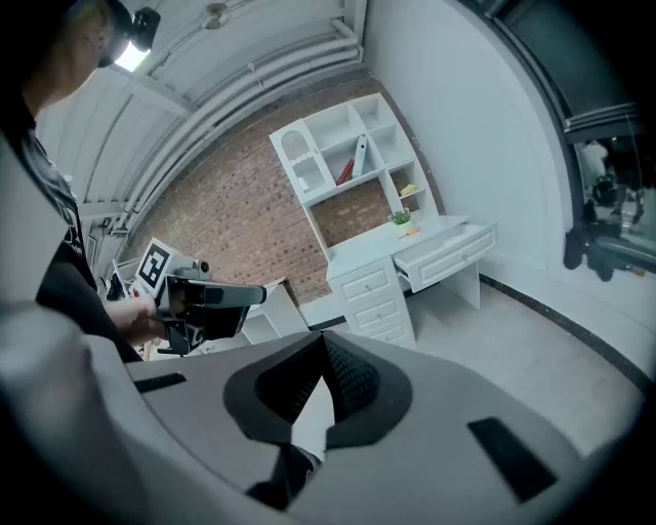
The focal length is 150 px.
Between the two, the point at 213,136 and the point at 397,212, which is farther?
the point at 213,136

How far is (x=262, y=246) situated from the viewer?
1.565 meters

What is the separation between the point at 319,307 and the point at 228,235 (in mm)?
1297

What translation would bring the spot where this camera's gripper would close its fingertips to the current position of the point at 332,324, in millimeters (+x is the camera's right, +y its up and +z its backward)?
(96, -725, -1567)

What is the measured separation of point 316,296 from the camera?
1.637m

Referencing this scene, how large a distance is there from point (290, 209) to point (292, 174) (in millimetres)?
417

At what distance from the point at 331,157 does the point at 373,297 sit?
1.202m

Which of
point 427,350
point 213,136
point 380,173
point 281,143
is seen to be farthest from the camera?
point 213,136

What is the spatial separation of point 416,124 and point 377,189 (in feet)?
2.553

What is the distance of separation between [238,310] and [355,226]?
53.78 inches

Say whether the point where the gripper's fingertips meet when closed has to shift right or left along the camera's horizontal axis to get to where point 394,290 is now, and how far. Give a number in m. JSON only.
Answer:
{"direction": "right", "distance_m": 0.427}

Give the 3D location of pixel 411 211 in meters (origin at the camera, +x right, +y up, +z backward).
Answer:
(0.853, 0.437, -1.379)

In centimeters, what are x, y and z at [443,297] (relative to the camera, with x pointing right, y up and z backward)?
(112.7, -39.7, -123.8)

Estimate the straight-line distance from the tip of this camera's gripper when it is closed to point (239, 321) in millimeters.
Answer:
172

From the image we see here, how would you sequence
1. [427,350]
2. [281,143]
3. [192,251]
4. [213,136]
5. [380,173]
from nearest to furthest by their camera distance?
[427,350], [281,143], [380,173], [213,136], [192,251]

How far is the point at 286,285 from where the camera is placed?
64.41 inches

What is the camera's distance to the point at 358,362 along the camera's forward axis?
0.063 metres

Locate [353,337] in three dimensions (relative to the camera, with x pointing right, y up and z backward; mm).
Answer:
(18, -52, -91)

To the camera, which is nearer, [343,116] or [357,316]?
[357,316]

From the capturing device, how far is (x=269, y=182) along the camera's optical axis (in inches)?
55.81

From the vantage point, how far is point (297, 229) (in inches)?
59.04

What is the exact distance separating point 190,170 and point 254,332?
2.066m

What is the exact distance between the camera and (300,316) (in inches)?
66.52

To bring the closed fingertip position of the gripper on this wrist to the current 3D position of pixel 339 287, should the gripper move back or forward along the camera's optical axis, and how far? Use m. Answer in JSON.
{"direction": "forward", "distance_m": 0.795}

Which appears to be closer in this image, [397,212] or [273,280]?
[397,212]

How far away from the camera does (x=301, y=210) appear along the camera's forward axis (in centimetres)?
145.7

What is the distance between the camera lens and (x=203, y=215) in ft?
5.050
